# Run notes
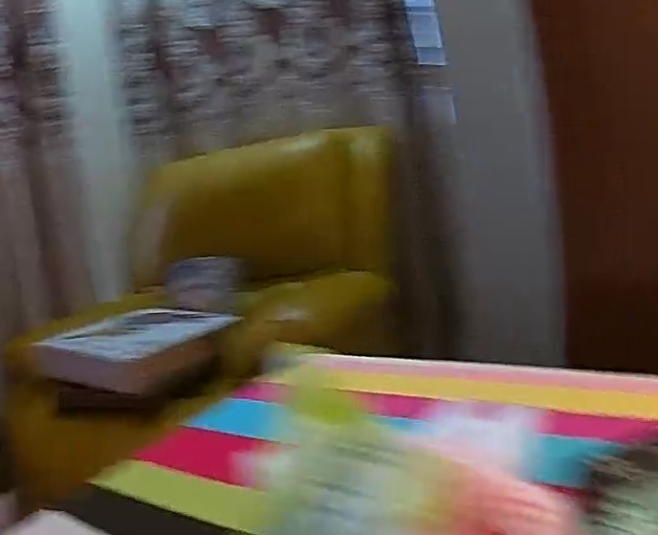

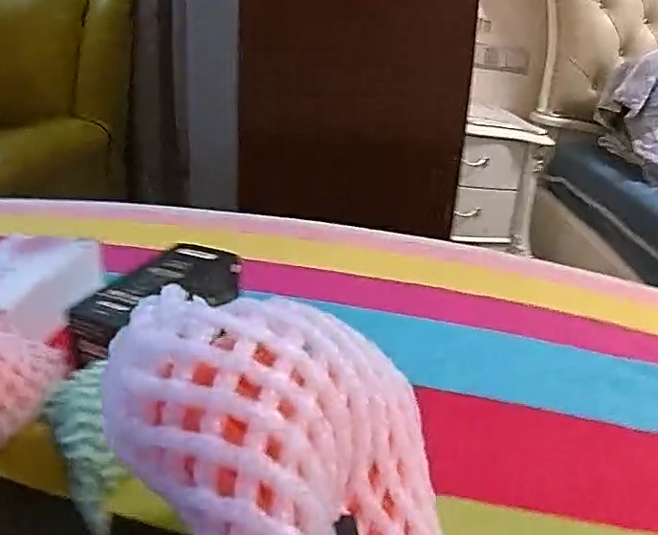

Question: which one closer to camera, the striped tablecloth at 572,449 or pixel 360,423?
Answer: Pixel 360,423

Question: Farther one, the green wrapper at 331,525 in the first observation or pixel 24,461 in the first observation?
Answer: Pixel 24,461 in the first observation

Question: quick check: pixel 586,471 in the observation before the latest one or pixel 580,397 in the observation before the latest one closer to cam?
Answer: Pixel 586,471 in the observation before the latest one

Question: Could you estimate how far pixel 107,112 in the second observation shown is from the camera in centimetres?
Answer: Around 146.0 centimeters

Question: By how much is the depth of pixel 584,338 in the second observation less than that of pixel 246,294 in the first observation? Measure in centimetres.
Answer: 128.8 centimeters

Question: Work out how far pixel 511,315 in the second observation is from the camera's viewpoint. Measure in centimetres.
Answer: Around 33.8 centimeters

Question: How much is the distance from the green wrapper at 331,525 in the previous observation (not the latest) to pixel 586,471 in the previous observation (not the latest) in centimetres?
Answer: Around 18.6 centimeters

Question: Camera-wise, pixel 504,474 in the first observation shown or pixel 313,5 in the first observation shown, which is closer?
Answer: Pixel 504,474 in the first observation shown

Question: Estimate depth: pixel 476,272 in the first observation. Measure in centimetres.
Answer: Around 162.9 centimeters

